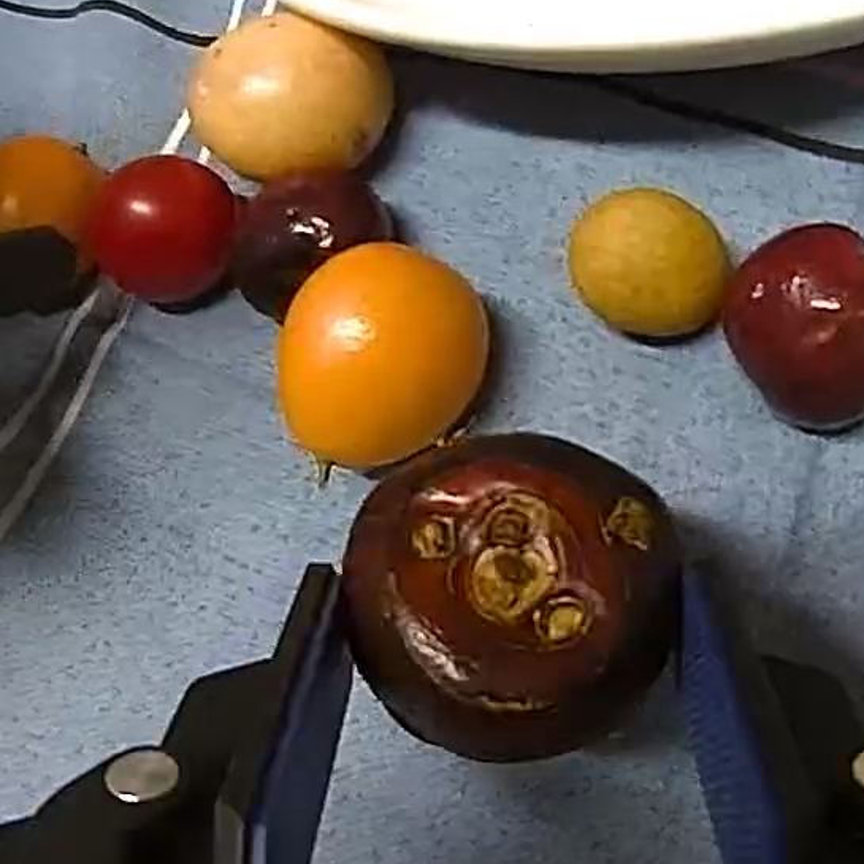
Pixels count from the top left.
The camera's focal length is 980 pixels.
Operator: Please report the distance between the lens and the dark brown fruit located at <511, 577>. Answer in m. No need to be exact.
Robot: The dark brown fruit located at <511, 577> sits about 0.11 m away.
Operator: What's the z-distance of the orange fruit located at <387, 333> from the camera (m)? No need to be exact.
Robot: I'd estimate 0.15 m.
Operator: To grasp the dark brown fruit located at <511, 577>, what opening width is needed (m)? No need to be exact.
Robot: Best guess: 0.04 m.
Operator: Estimate how far the orange fruit located at <387, 333> lies from the dark brown fruit located at <511, 577> in the physical scene. Answer in m. No need to be exact.
Robot: Around 0.06 m.
